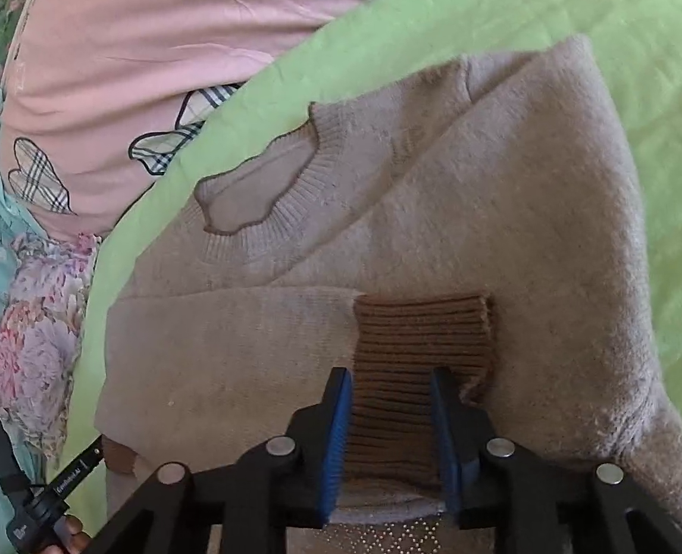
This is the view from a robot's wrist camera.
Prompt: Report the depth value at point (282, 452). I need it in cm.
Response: 7.8 cm.

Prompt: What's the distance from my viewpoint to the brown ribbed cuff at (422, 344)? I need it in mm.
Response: 124 mm.

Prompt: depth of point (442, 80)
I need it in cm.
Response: 17.1 cm.

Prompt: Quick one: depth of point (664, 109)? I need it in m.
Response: 0.095 m.

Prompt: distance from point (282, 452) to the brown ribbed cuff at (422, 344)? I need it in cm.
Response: 6.5 cm.

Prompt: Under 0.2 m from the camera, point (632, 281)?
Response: Yes.

